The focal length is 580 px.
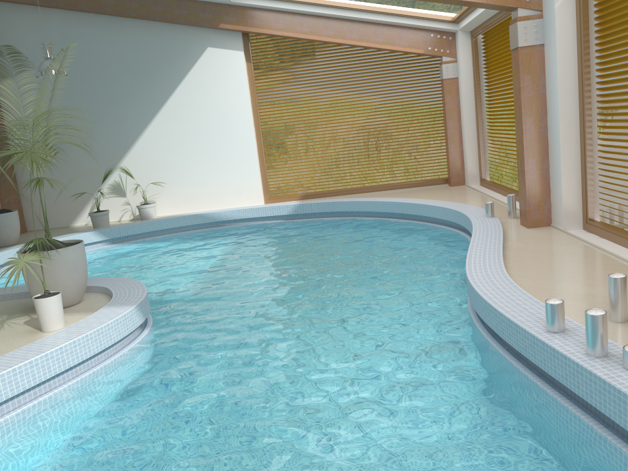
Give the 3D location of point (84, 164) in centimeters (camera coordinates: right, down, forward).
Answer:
(-505, -156, 1277)

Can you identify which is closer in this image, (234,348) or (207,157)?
(234,348)

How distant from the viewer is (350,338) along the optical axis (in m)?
5.01

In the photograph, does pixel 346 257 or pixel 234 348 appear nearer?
pixel 234 348

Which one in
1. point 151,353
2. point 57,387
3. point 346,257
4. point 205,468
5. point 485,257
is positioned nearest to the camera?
point 205,468

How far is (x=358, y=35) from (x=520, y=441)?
9.96 meters

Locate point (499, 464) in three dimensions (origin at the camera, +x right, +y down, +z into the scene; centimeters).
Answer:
(96, 118, 303)

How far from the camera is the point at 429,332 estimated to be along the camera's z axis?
4955mm

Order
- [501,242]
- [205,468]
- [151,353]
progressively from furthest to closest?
1. [501,242]
2. [151,353]
3. [205,468]

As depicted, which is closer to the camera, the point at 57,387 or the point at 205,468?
the point at 205,468

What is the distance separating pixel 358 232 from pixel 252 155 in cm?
390

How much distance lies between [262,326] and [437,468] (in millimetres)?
2810

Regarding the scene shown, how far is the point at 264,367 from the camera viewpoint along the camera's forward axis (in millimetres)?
4622

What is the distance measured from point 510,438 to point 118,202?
11.2 meters

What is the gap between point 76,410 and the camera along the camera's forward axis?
166 inches

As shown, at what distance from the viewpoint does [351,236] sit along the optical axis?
954 cm

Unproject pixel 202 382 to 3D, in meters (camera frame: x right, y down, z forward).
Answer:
(-0.85, 1.13, 4.47)

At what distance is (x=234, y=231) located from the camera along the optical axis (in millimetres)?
11394

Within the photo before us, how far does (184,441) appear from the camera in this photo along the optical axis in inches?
142

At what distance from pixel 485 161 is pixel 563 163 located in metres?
5.06

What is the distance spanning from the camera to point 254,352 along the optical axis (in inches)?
195

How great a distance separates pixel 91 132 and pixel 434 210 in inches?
302

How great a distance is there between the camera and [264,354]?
4882 mm
